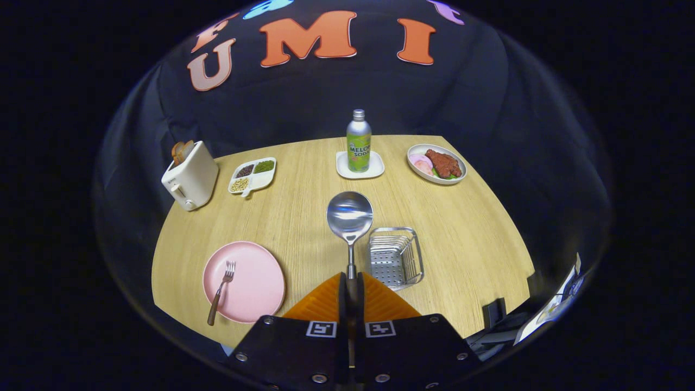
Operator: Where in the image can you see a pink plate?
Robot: (255, 287)
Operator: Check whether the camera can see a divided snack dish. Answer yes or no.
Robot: Yes
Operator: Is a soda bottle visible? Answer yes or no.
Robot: Yes
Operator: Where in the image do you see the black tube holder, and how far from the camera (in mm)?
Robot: I can't answer that: there isn't a black tube holder in the photo.
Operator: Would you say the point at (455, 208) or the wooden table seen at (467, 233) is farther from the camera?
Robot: The point at (455, 208) sits farther back.
